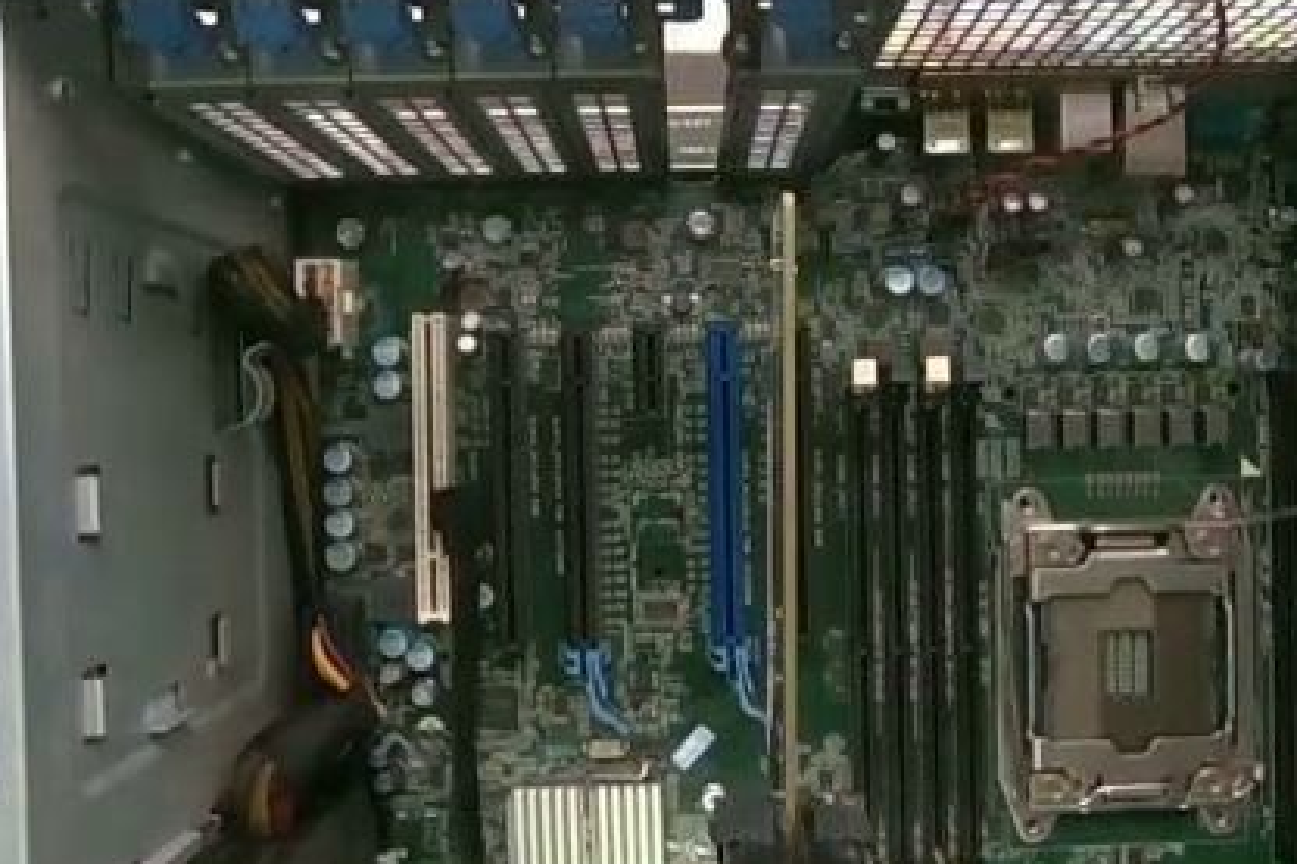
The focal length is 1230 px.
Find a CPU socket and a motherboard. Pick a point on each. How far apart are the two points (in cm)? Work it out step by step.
CPU socket: pixel (1127, 622), depth ≈ 35.5 cm
Motherboard: pixel (1064, 428), depth ≈ 35.0 cm
Difference in the image plane ≈ 5.9 cm
Depth difference = 35.5 - 35.0 = 0.5 cm
Total distance = √(difference in the image plane² + depth difference²) = √(5.9² + 0.5²) = 5.9 cm
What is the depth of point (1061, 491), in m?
0.36
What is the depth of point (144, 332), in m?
0.26
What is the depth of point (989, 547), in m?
0.36
